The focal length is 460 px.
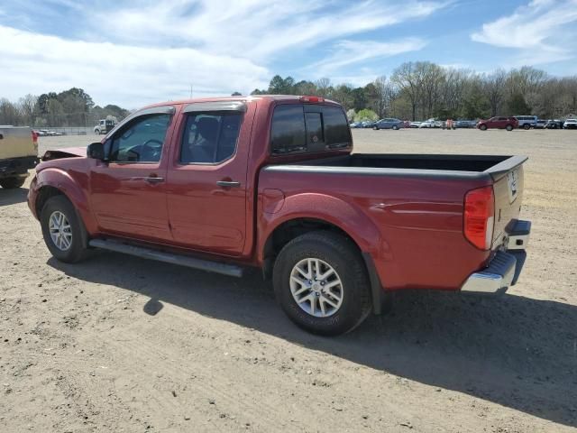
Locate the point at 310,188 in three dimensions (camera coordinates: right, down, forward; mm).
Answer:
(178, -229, 3717)

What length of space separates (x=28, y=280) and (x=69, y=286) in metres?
0.57

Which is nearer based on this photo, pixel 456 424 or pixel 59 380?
pixel 456 424

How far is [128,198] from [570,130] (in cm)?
6502

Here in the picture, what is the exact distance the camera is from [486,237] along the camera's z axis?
3068 millimetres

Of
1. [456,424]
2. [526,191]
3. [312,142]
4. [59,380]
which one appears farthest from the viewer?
[526,191]

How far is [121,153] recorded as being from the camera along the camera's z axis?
202 inches

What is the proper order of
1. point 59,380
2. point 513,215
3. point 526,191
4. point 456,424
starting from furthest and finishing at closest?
point 526,191
point 513,215
point 59,380
point 456,424

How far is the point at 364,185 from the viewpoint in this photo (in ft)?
11.2

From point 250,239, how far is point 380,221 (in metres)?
1.28

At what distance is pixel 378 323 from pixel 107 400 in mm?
2275

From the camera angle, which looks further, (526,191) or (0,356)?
(526,191)

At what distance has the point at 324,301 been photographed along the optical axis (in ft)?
12.3

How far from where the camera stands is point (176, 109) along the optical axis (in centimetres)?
468

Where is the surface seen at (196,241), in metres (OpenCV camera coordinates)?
(-0.89, 0.24, 4.51)

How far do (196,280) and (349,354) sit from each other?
2.24 meters

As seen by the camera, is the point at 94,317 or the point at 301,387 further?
the point at 94,317

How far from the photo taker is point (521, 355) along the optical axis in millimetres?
3512

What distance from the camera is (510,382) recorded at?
10.4ft

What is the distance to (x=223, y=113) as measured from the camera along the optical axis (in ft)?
14.3

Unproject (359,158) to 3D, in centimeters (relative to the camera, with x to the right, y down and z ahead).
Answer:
(82, -68, 537)

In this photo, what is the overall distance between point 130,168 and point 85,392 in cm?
249

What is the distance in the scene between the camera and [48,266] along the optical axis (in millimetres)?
5691
